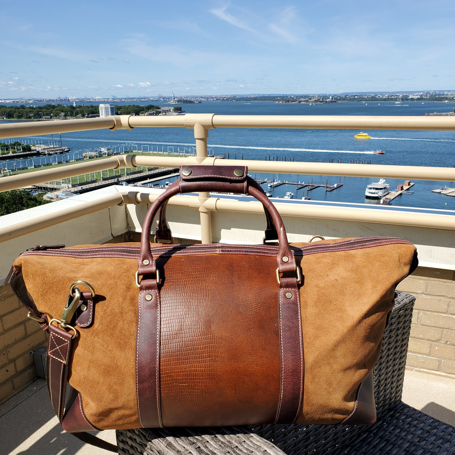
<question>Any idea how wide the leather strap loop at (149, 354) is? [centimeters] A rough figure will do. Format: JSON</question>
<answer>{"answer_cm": 3}</answer>
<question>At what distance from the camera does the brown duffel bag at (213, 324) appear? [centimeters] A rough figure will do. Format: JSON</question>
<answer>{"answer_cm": 66}</answer>
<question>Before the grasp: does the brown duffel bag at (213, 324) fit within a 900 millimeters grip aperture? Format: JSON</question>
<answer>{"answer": true}</answer>
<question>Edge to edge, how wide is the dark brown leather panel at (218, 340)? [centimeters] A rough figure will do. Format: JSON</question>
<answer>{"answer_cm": 16}</answer>
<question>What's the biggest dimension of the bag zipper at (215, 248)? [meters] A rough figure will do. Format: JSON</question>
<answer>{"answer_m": 0.58}</answer>
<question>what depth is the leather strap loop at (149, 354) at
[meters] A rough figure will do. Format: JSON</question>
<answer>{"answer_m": 0.66}</answer>
